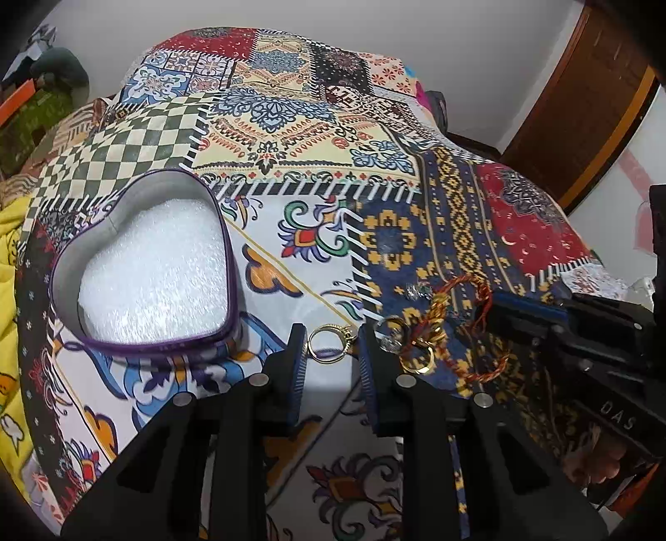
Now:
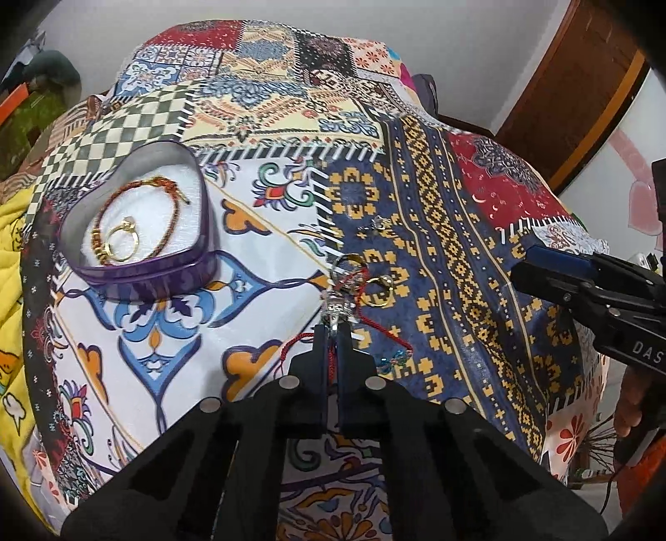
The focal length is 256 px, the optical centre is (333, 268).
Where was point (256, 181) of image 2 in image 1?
[282, 222]
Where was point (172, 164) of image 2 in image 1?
[184, 198]
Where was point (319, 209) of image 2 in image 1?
[354, 259]
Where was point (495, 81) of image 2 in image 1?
[504, 99]
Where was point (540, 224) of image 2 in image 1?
[567, 268]
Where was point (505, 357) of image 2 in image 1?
[530, 408]
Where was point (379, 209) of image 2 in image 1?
[416, 257]
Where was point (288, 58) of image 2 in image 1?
[304, 71]
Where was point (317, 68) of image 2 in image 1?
[333, 84]
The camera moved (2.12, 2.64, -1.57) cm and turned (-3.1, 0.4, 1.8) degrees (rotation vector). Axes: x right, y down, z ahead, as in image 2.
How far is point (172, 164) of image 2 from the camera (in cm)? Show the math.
In image 1: (184, 198)
Lens distortion: too large to triangulate
Depth by eye ≈ 12.9 cm
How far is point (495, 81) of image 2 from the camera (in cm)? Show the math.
In image 1: (504, 99)
Lens distortion: too large to triangulate
Depth by eye ≈ 121.5 cm
